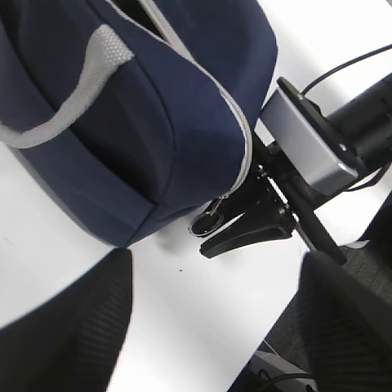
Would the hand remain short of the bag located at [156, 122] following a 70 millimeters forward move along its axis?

yes

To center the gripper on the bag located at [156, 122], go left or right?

left

